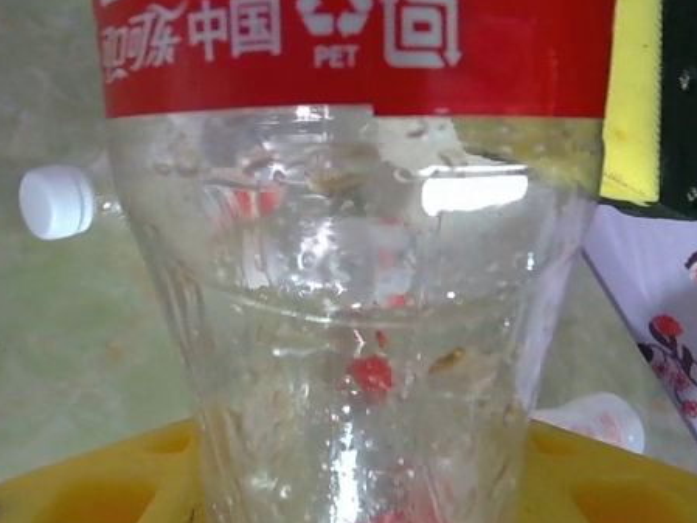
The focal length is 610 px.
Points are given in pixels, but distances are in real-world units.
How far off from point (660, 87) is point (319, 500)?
10.9 cm

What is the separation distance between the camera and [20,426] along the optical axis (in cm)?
24.8

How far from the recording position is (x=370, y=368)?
0.061 metres

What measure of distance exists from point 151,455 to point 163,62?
48mm

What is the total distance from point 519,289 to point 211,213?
0.109 ft

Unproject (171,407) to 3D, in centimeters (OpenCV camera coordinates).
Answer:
(-8.3, 6.8, 29.3)

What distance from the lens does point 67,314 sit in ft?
0.924

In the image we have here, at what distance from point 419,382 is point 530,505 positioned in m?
0.019

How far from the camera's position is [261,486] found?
0.063 meters

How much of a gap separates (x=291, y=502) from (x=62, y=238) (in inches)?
9.56

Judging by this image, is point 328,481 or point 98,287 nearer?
point 328,481

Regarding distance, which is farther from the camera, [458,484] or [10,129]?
[10,129]

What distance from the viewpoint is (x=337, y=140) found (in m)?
0.057

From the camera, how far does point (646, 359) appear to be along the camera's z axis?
71.8 cm

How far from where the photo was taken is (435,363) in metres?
0.062

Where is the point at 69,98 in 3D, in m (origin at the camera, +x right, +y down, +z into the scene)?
(-0.158, -0.092, 0.339)

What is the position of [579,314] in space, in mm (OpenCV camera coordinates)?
(234, 53, 619)

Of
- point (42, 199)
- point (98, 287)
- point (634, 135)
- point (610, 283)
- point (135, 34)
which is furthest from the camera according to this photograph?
point (610, 283)

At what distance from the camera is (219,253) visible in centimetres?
6.2

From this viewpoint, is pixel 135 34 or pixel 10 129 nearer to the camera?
pixel 135 34

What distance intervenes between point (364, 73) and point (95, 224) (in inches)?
11.37

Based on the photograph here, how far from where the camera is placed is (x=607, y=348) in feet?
2.043

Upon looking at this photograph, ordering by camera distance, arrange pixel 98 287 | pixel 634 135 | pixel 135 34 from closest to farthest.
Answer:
1. pixel 135 34
2. pixel 634 135
3. pixel 98 287
